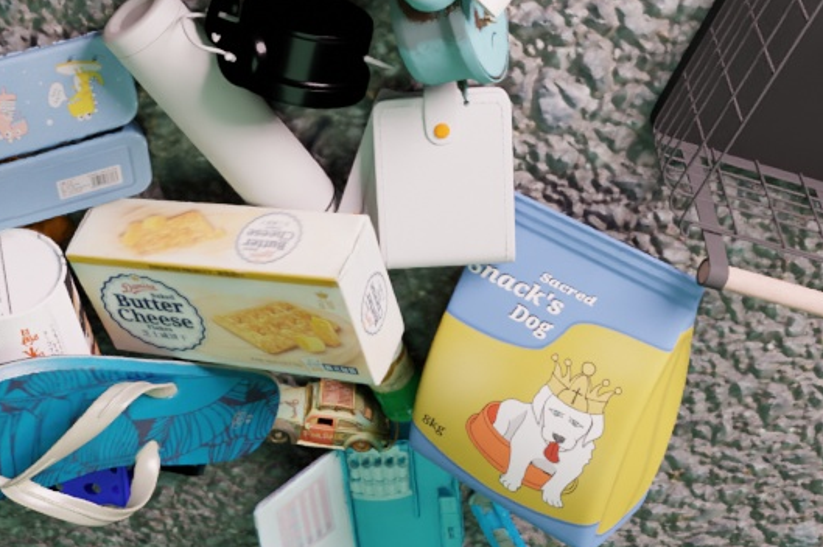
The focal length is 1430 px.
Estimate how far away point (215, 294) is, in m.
0.924
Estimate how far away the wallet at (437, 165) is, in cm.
91.4
